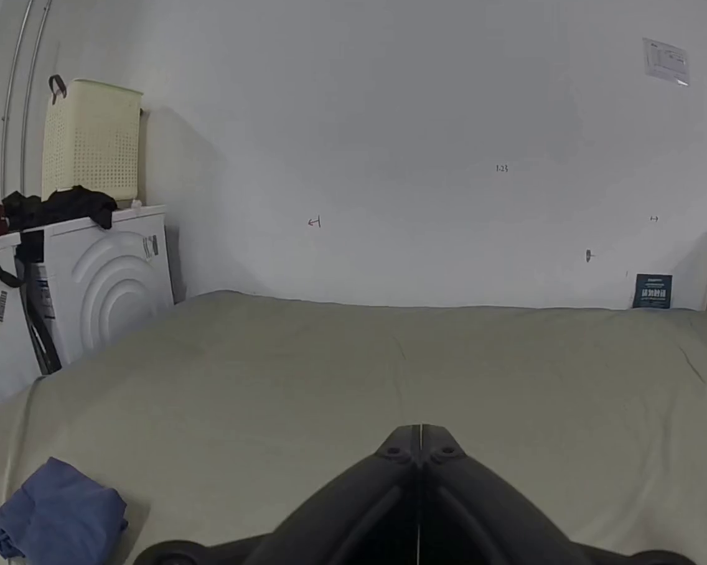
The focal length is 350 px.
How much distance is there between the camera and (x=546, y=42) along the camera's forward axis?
90.3 cm

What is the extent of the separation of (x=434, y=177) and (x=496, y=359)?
653 mm

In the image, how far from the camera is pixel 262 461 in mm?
463

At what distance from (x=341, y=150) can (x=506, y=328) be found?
792 millimetres

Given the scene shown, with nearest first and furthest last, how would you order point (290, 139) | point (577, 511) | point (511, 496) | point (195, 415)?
point (511, 496), point (577, 511), point (195, 415), point (290, 139)

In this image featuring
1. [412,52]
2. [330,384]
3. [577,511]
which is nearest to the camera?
[577,511]

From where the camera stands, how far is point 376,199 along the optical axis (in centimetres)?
117.7

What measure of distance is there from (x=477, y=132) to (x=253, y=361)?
3.140 feet

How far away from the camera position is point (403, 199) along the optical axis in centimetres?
115.5

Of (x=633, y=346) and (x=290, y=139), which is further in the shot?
(x=290, y=139)

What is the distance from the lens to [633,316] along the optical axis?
0.901 meters

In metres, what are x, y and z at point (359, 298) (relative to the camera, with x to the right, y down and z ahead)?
(0.020, 0.057, 1.268)

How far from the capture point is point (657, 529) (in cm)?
23.8

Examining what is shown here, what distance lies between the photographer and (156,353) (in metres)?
0.795

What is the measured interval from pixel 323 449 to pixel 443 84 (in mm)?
1111

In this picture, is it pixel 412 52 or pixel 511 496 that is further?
pixel 412 52

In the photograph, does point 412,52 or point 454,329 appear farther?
point 412,52

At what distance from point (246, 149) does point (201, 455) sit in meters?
1.092

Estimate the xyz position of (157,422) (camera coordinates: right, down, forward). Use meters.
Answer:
(-0.354, 0.239, 0.538)

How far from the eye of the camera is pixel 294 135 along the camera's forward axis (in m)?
1.194

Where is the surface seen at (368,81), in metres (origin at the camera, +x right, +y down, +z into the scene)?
(0.025, -0.688, 1.089)

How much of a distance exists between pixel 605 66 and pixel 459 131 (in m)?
0.613

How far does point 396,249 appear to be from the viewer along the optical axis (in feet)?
3.932
